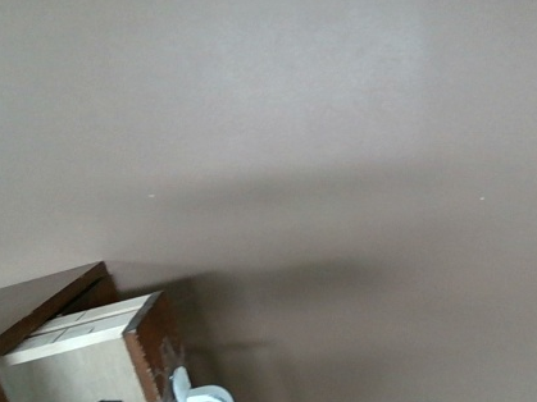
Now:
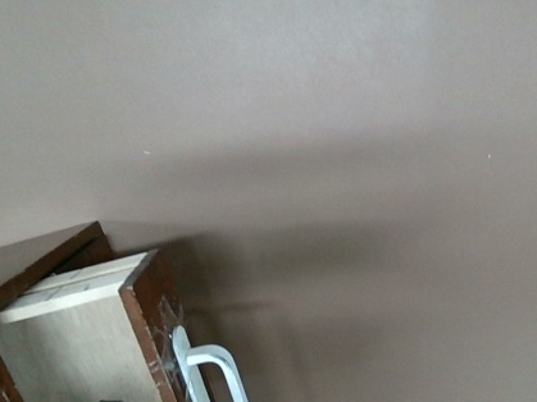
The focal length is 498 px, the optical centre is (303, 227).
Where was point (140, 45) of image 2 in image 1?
[147, 95]
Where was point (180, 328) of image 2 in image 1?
[180, 369]
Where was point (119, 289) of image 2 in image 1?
[123, 332]
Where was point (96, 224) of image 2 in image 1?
[101, 264]
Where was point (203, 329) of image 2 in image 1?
[203, 370]
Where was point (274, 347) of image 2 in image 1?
[274, 386]
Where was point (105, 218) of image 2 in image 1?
[110, 258]
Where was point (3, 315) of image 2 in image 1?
[10, 357]
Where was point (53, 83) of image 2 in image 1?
[63, 131]
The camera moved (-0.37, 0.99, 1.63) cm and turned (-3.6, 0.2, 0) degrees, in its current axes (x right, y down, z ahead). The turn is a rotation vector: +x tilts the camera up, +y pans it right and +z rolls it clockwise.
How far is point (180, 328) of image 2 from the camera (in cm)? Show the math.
Same point in image 1: (180, 369)
Lens distortion: small
Corrected for the turn = (180, 369) rotated by (3.6, -0.2, 0) degrees = (180, 336)
Parallax in y = 336 − 328 = 8 px, too small to triangulate
Depth ≈ 37.9 cm
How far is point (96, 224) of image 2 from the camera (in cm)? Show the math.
Same point in image 1: (101, 264)
Lens distortion: small
Corrected for the turn = (101, 264) rotated by (3.6, -0.2, 0) degrees = (100, 233)
Parallax in y = 233 − 224 = 9 px, too small to triangulate
Depth ≈ 49.6 cm
